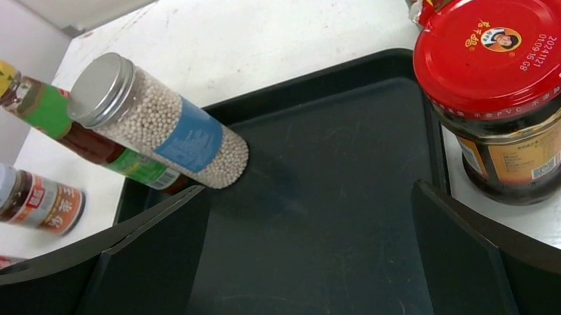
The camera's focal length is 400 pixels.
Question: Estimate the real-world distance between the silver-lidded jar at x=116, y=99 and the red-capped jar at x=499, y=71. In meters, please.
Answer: 0.243 m

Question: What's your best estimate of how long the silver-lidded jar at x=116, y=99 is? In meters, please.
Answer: 0.155 m

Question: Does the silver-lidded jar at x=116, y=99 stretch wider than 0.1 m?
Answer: no

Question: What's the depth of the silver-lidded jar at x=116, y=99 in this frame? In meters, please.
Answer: 0.272 m

